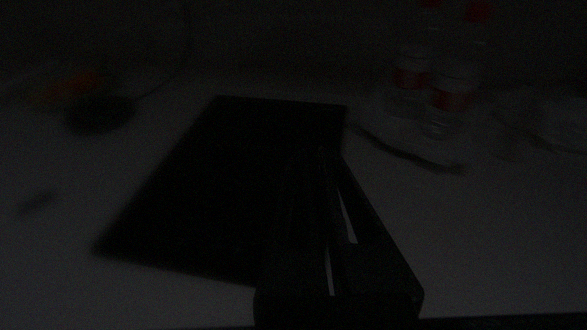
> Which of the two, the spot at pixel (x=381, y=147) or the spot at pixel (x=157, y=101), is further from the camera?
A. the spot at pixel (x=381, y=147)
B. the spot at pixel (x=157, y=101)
B.
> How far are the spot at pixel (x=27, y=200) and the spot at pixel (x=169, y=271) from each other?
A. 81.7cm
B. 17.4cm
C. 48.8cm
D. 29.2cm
D.
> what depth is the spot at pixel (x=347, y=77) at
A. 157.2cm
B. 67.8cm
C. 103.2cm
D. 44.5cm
B.
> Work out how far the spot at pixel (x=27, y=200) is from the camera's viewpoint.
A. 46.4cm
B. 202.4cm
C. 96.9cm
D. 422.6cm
A.
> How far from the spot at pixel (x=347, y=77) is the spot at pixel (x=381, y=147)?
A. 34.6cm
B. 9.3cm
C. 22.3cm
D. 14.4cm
C.
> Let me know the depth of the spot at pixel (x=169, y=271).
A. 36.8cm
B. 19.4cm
A.
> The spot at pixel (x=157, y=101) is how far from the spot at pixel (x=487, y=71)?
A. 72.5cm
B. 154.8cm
A.
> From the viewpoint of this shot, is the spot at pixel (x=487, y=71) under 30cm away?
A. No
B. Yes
A.
